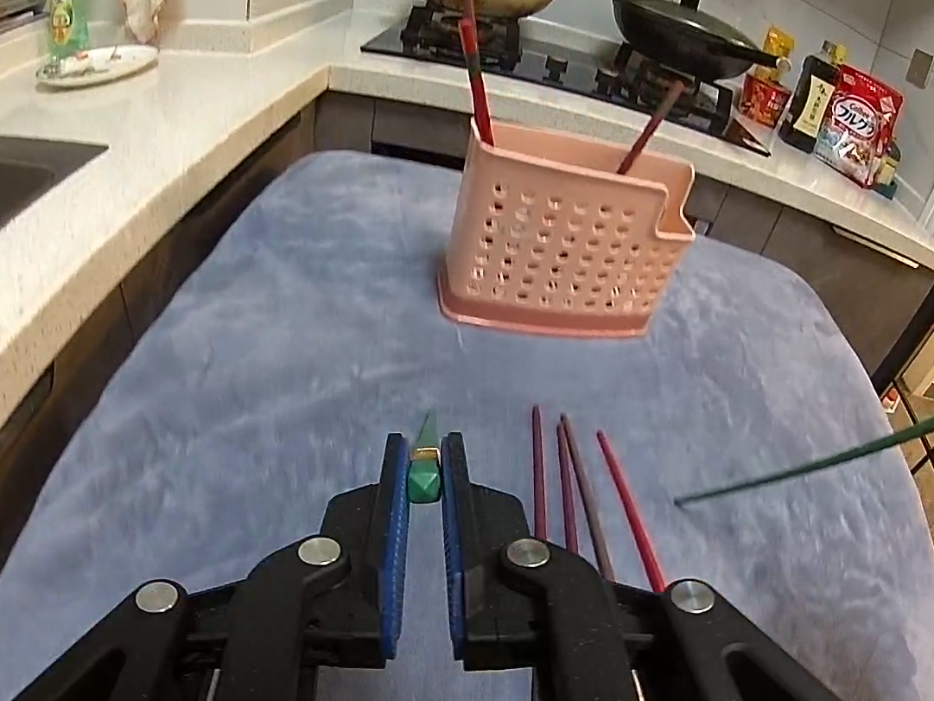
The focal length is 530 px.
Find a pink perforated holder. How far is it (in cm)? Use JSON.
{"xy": [560, 241], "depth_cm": 36.5}
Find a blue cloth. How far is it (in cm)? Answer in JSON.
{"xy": [268, 353], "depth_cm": 35.4}
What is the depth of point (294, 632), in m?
0.057
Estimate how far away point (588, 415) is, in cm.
35.9
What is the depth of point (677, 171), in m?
0.389
